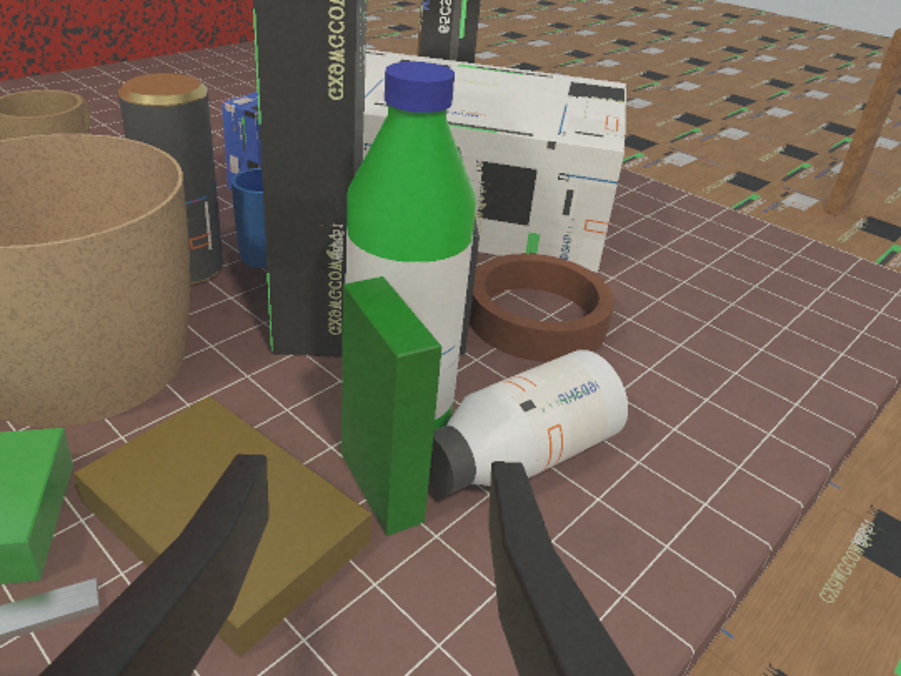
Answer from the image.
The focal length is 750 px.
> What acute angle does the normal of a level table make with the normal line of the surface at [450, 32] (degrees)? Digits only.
90
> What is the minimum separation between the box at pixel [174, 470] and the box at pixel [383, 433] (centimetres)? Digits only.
0.8
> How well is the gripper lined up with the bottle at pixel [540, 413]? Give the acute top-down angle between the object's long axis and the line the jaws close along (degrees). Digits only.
36
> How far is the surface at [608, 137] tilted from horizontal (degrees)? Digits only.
0
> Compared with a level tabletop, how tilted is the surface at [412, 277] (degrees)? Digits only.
90
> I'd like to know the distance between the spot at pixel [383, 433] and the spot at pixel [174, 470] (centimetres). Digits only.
10.4
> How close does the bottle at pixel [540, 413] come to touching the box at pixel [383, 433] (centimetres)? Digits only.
0.8
